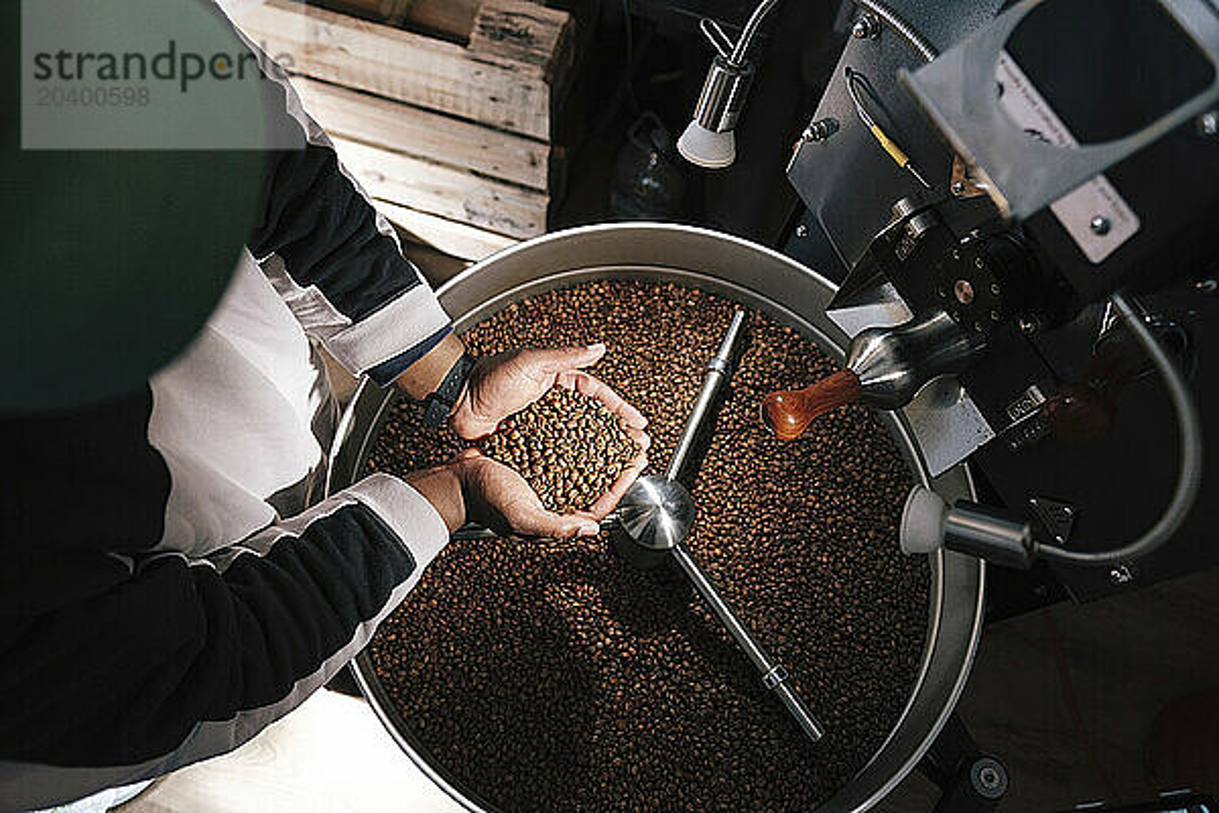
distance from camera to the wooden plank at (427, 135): 1.99 meters
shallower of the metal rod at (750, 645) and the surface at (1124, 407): the surface at (1124, 407)
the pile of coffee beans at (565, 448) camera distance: 1.76 meters
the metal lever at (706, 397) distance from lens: 1.71 meters
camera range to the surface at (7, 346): 1.19 meters
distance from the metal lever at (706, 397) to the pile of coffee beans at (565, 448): 0.17 meters
